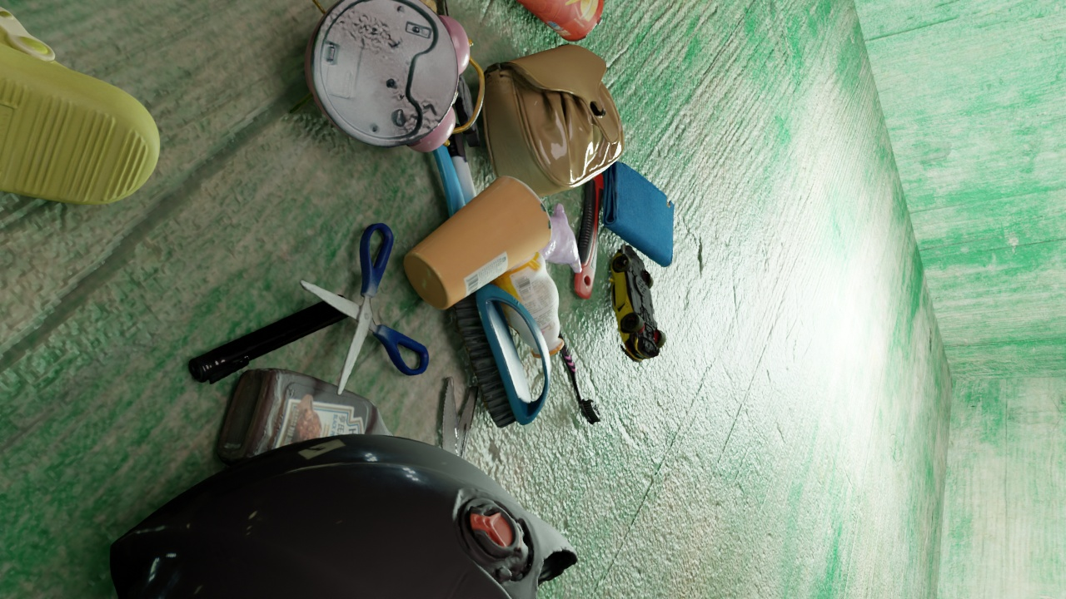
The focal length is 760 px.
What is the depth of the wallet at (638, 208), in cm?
98.7
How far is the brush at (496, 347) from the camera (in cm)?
71.5
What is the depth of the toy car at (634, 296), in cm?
95.0
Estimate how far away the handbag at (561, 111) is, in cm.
81.3
